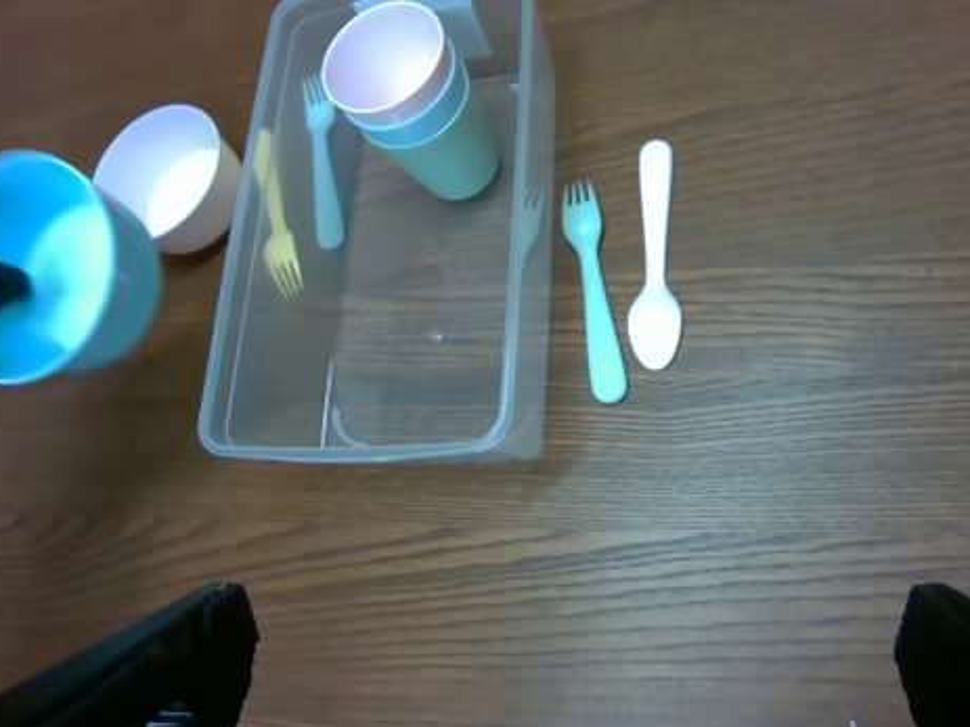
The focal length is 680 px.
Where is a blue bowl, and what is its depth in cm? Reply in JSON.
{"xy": [24, 216], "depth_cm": 37.9}
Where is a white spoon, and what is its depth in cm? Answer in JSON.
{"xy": [652, 315], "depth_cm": 42.6}
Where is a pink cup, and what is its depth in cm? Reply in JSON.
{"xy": [388, 63], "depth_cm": 39.4}
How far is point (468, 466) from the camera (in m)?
0.434
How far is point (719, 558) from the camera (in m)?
0.379
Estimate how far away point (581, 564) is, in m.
0.398
